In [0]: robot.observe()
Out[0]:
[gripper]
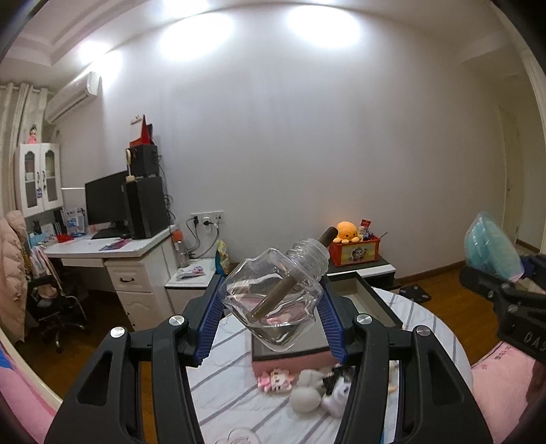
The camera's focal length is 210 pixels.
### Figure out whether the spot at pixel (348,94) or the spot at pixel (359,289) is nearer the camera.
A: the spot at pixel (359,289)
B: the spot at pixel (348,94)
A

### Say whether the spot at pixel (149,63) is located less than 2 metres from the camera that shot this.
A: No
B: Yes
B

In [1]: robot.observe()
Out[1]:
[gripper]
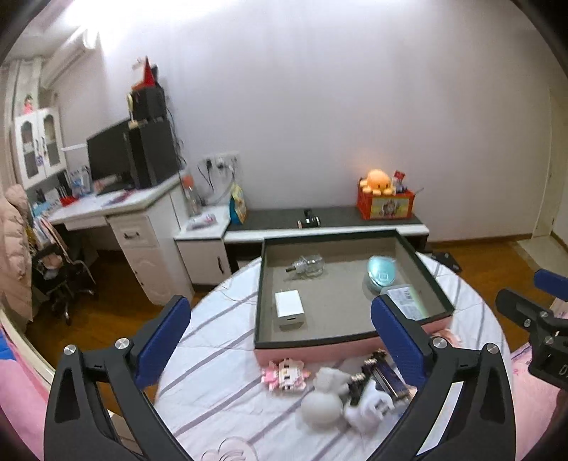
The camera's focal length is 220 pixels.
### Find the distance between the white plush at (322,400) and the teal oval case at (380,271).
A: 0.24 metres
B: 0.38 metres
A

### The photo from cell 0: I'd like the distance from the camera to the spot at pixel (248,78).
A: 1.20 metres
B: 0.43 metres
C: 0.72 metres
A

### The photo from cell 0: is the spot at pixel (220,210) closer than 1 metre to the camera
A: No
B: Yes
A

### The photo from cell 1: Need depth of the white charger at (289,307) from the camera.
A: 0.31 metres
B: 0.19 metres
A

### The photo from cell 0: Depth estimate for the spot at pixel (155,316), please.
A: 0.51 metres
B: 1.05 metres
B

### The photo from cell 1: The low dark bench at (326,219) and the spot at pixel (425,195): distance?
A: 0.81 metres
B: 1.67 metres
A

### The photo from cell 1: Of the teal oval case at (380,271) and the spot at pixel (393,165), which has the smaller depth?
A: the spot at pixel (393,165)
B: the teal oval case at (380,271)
B

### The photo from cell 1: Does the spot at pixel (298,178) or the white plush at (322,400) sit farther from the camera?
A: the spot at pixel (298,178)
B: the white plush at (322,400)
A

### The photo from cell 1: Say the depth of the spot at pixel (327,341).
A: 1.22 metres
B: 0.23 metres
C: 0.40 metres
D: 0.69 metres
B

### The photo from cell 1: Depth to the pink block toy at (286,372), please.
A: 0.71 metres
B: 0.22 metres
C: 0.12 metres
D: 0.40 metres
B

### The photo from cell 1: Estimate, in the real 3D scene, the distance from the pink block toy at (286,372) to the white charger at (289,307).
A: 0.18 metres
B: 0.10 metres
B

